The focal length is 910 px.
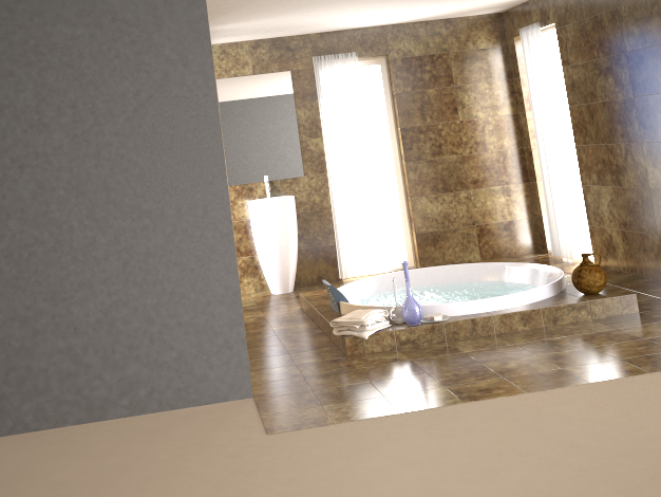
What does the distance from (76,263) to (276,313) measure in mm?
3002

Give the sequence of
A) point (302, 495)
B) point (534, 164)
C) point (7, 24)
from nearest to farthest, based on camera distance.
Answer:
point (302, 495) < point (7, 24) < point (534, 164)

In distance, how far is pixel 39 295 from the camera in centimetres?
523

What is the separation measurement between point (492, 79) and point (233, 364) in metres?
5.25

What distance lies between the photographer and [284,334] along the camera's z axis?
7141mm

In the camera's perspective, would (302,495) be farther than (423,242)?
No

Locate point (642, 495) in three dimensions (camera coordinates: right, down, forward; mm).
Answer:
(1099, 841, 3641)

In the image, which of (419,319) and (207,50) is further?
(419,319)

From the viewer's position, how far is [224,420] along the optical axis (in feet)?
16.8

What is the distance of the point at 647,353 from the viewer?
550cm

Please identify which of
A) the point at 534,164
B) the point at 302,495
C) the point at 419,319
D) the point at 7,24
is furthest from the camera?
the point at 534,164

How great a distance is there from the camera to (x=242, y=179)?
9.18 metres

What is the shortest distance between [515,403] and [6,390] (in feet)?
8.94

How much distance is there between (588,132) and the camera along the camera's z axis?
818cm

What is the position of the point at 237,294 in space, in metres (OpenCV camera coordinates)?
(-0.54, 0.25, 5.43)

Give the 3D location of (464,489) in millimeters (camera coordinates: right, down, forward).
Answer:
(501, 890, 3865)

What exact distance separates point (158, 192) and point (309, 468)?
1839mm

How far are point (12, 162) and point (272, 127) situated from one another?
4295 mm

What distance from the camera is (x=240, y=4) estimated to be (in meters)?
6.76

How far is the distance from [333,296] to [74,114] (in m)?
2.64

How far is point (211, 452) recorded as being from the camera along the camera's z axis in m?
4.63

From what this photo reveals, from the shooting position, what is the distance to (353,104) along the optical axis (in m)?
9.29

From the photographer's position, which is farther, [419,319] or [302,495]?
[419,319]
